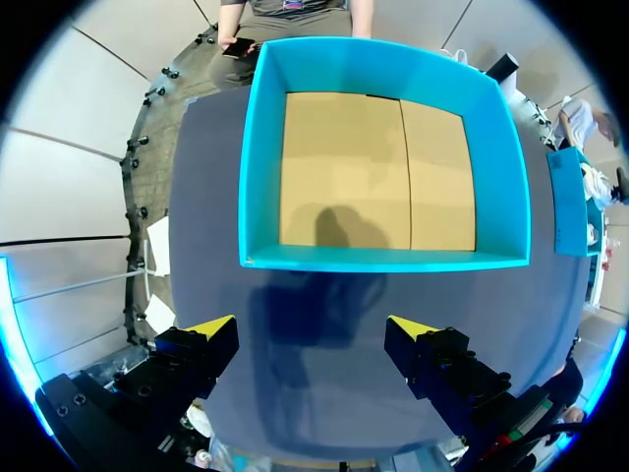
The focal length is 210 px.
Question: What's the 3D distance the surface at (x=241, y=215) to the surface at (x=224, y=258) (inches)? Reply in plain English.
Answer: From the surface at (x=241, y=215) to the surface at (x=224, y=258) it is 7.1 inches.

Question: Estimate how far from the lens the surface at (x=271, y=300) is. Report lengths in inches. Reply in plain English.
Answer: From the look of it, the surface at (x=271, y=300) is 13.2 inches from the camera.

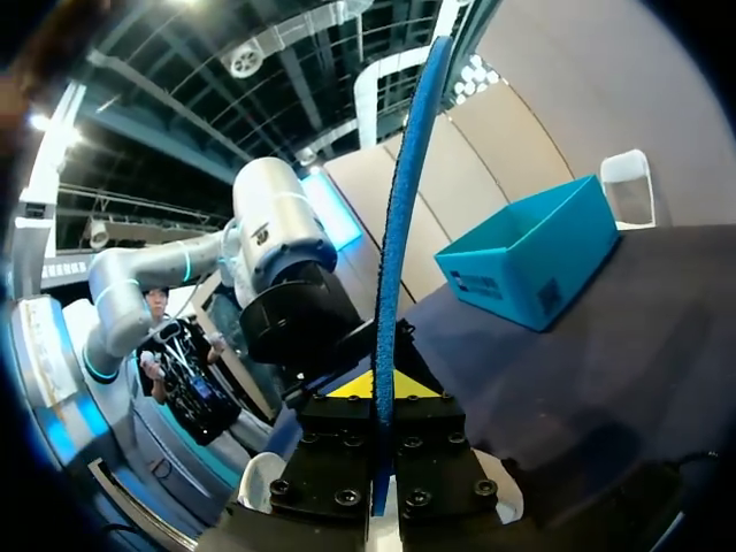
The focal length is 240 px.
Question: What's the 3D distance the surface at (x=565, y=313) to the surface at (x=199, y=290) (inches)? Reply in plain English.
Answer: From the surface at (x=565, y=313) to the surface at (x=199, y=290) it is 120.6 inches.

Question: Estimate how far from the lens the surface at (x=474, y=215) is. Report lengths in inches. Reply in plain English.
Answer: From the look of it, the surface at (x=474, y=215) is 86.0 inches from the camera.

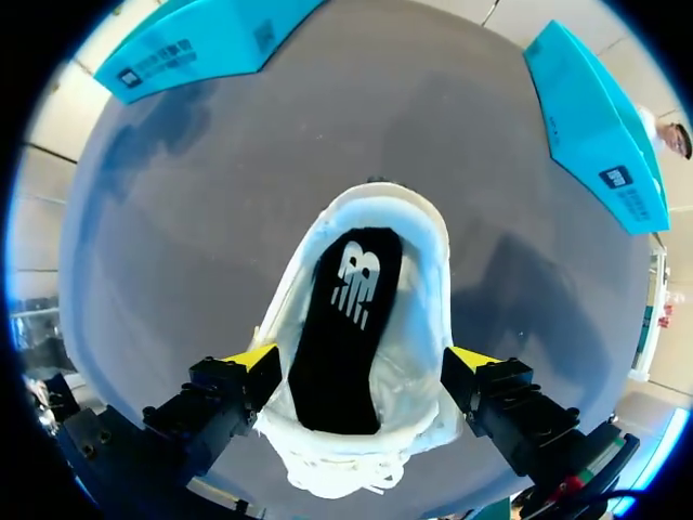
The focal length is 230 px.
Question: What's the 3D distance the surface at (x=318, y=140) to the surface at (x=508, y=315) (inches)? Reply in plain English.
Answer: From the surface at (x=318, y=140) to the surface at (x=508, y=315) it is 10.4 inches.

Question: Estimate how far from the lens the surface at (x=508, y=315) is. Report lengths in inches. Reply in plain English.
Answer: From the look of it, the surface at (x=508, y=315) is 8.1 inches from the camera.

